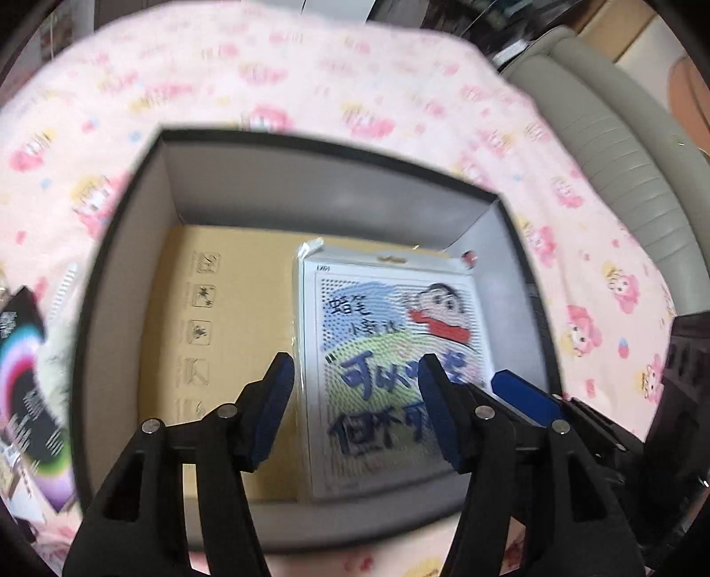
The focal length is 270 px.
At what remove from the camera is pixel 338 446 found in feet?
0.533

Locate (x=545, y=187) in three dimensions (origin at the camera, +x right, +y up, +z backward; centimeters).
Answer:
(38.3, 20.5, -41.5)

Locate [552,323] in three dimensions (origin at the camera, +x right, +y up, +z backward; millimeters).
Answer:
(290, -47, -315)

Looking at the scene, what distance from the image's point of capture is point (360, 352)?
0.194 meters

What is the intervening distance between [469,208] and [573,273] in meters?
0.280

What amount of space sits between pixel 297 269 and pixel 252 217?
0.232 feet

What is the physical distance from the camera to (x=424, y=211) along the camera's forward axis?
0.831ft

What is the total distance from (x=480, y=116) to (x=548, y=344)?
0.565 meters

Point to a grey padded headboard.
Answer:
[621, 155]

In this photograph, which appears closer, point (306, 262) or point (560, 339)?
point (306, 262)

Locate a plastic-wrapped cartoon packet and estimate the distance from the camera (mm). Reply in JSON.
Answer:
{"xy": [391, 311], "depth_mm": 216}

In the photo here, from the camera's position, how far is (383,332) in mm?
206

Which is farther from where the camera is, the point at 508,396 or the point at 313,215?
the point at 313,215

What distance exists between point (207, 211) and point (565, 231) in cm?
54.7

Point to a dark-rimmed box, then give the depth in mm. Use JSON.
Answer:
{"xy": [310, 195], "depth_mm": 219}

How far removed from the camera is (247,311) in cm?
19.1

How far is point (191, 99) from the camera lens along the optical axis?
0.266m

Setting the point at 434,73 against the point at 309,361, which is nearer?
the point at 309,361

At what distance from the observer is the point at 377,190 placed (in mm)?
223

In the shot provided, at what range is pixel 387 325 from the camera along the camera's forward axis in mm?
210
